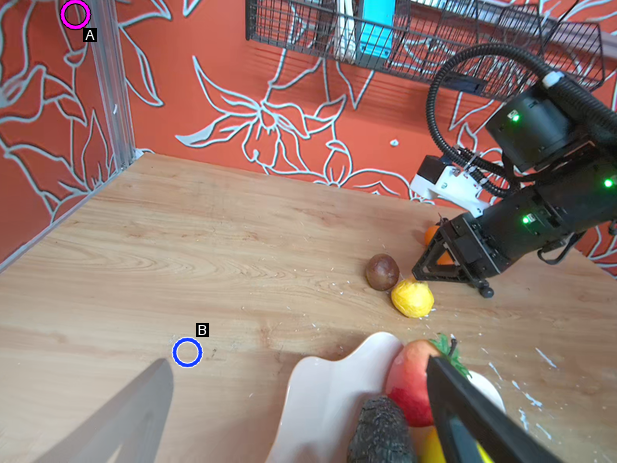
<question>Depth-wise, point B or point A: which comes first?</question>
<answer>Weighing point B against point A for camera distance, the nearer is point B.</answer>
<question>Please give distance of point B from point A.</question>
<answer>A string stretched from point B to point A would measure 54.9 cm.</answer>
